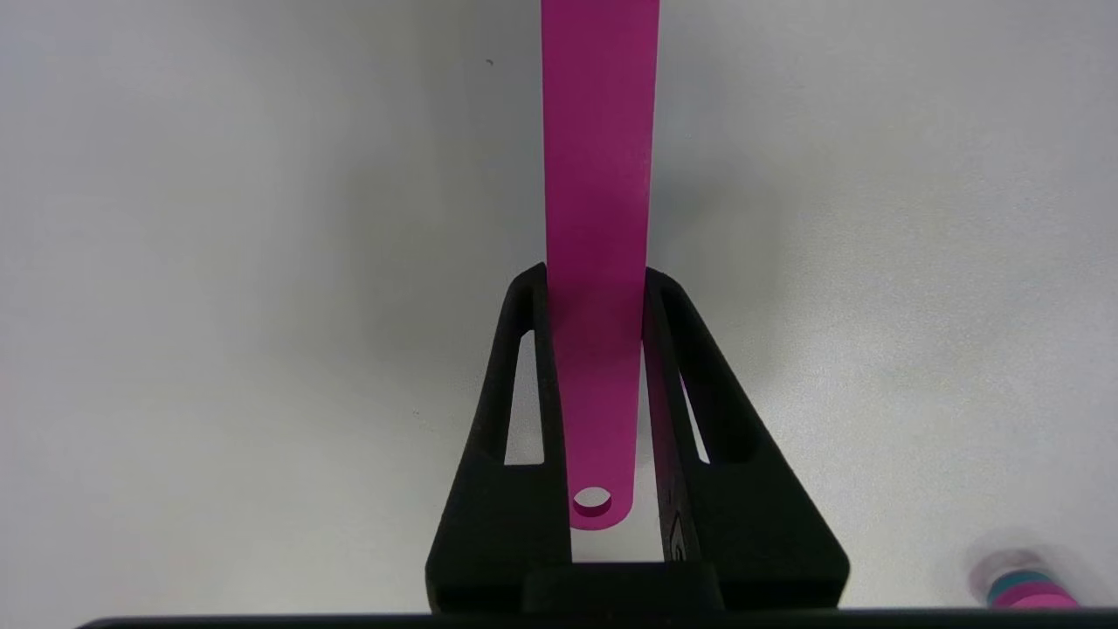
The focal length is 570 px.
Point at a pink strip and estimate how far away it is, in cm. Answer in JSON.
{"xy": [599, 31], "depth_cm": 9.3}
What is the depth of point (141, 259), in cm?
14.8
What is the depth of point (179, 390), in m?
0.160
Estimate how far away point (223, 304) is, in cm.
15.0
